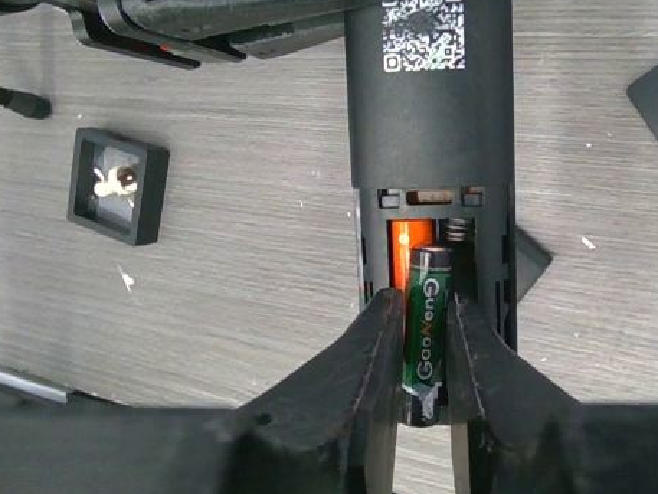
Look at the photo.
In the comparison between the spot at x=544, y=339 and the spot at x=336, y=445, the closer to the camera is the spot at x=336, y=445.
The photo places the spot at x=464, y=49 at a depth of 13.6 centimeters.
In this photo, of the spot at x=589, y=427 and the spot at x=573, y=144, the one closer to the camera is the spot at x=589, y=427.
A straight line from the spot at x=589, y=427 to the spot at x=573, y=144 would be 30.9 centimeters long.
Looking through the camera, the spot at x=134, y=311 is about 49.6 centimeters away.
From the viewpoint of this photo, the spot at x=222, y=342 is 45.5 centimeters away.
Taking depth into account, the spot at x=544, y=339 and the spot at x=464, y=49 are 23.6 centimeters apart.
